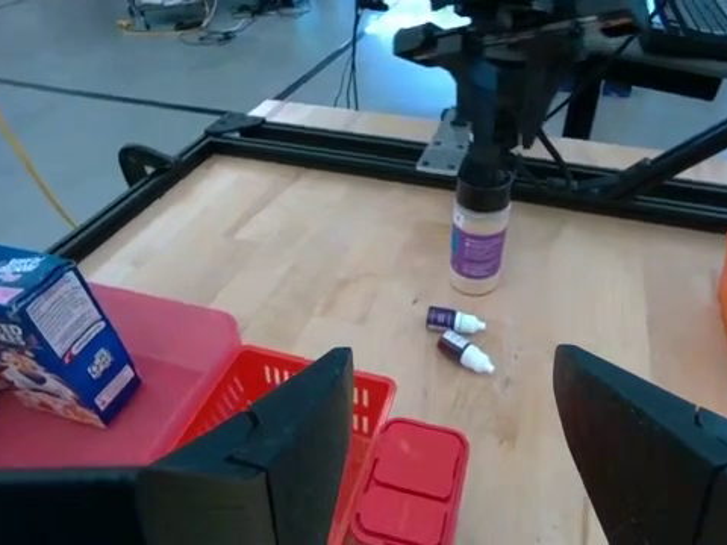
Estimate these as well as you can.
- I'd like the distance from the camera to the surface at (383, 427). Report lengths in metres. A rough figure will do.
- approx. 0.26 metres
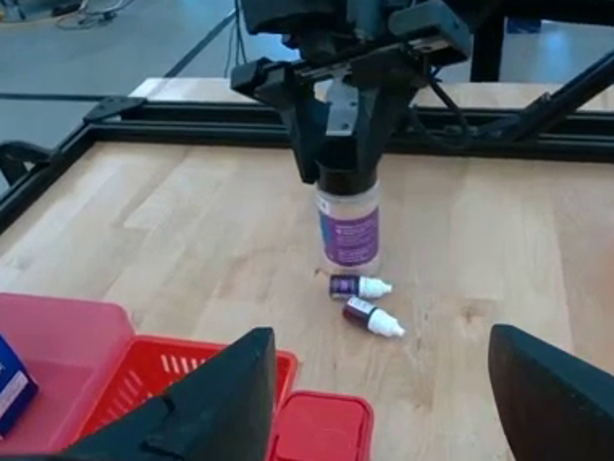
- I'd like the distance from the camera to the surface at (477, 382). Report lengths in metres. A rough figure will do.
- approx. 0.35 metres
